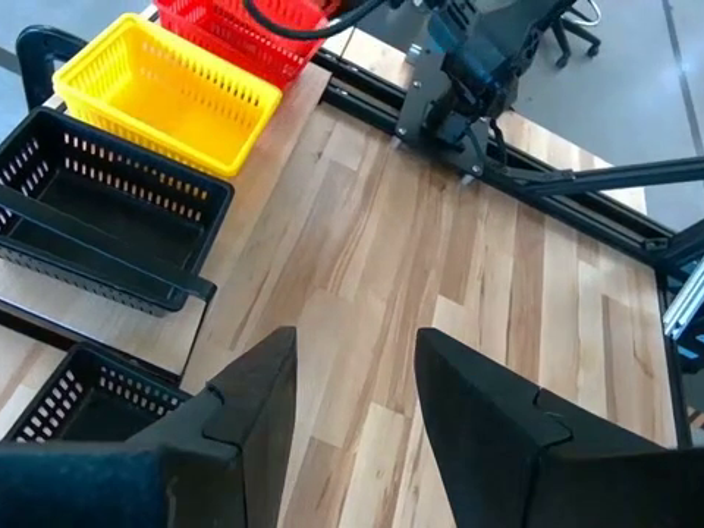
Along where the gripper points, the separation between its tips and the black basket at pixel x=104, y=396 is 210 millimeters.
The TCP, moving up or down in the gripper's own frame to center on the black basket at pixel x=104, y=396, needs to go 161 millimeters down.
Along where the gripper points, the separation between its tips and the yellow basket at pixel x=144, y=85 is 379 millimeters.
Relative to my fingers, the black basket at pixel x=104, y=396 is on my left.
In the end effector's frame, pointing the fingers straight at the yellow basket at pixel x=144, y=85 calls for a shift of 178 millimeters left and 65 millimeters up.
